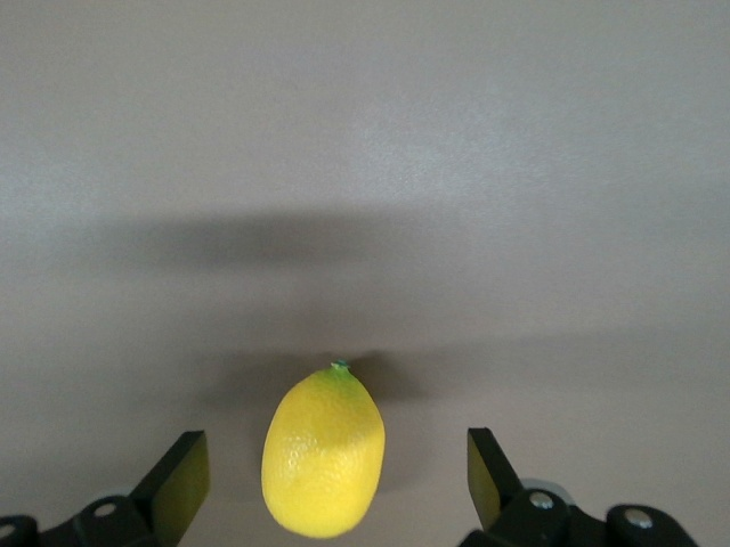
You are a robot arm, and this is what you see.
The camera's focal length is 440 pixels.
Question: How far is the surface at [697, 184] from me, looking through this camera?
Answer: 0.233 m

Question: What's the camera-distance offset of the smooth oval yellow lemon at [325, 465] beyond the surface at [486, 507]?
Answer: 0.072 m

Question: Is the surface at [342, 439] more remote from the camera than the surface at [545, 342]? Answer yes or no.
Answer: no

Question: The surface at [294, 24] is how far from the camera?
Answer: 0.223 m

